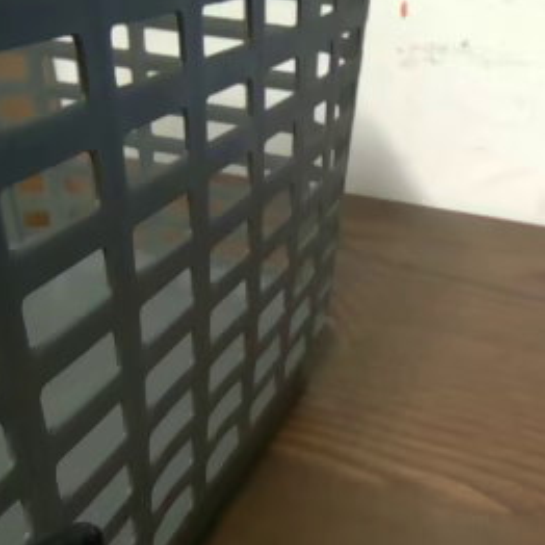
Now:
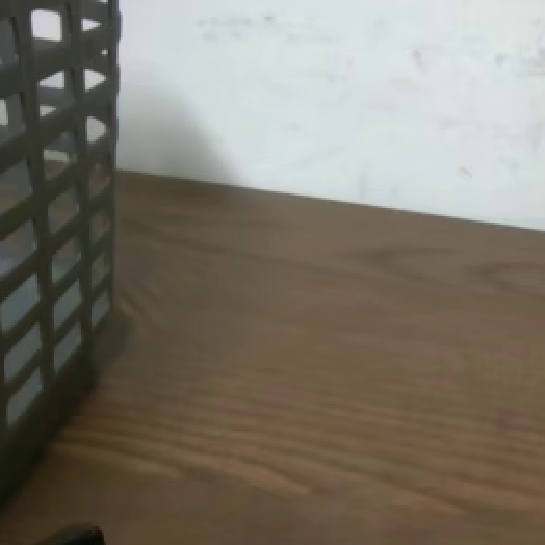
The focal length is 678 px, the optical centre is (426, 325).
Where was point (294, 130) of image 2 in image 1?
[480, 151]
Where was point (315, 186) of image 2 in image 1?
[496, 206]
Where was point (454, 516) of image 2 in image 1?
out of view
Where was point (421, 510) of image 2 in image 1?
out of view
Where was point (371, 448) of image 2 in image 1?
out of view
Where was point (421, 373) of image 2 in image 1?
out of view
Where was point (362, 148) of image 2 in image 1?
out of view
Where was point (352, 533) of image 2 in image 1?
out of view
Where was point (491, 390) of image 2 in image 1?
out of view
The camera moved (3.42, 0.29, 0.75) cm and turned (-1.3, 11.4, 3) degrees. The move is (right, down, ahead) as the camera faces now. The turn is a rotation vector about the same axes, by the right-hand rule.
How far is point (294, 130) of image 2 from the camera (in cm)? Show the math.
Match in image 1: (480, 151)
Lens distortion: small
Corrected for the turn = (480, 151) rotated by (1.3, -11.4, -3) degrees = (335, 134)
Shift in x = 335 - 294 = 41 px
Pixels from centre = 335 - 426 = -91 px
Depth = (focal length × move right - pixels from centre × move ahead) / shift = (678 × 3.42 - (-91) × 0.75) / 41 = (2318.76 - (-68.25)) / 41 = 2387.01 / 41 = 58.2 cm
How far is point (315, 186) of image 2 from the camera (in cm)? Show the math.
Match in image 1: (496, 206)
Lens distortion: small
Corrected for the turn = (496, 206) rotated by (1.3, -11.4, -3) degrees = (354, 190)
Shift in x = 354 - 315 = 39 px
Pixels from centre = 354 - 426 = -72 px
Depth = (focal length × move right - pixels from centre × move ahead) / shift = (678 × 3.42 - (-72) × 0.75) / 39 = (2318.76 - (-54)) / 39 = 2372.76 / 39 = 60.8 cm
